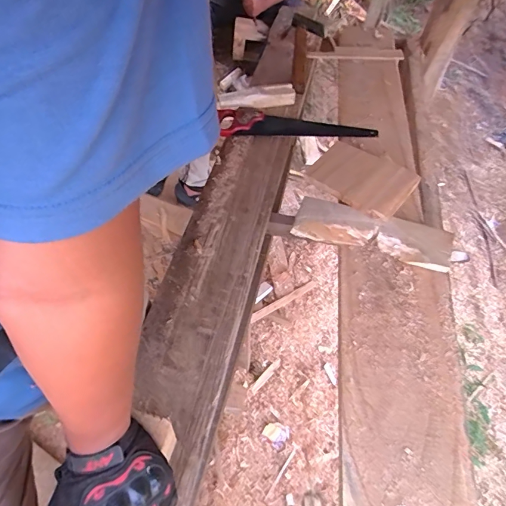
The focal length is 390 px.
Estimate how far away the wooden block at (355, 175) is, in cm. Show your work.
Edge pixels: (321, 155), (404, 202)
True size ≈ 19.7 cm
Size in the image = √((404 - 321)² + (202 - 155)²) = 95 px
Distance = focal length × true size / size in the image = 390 × 19.7 / 95 = 80.9 cm
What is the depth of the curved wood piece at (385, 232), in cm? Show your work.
Edge pixels: (295, 214), (451, 252)
True size ≈ 30.8 cm
Size in the image = √((451 - 295)² + (252 - 214)²) = 161 px
Distance = focal length × true size / size in the image = 390 × 30.8 / 161 = 74.6 cm
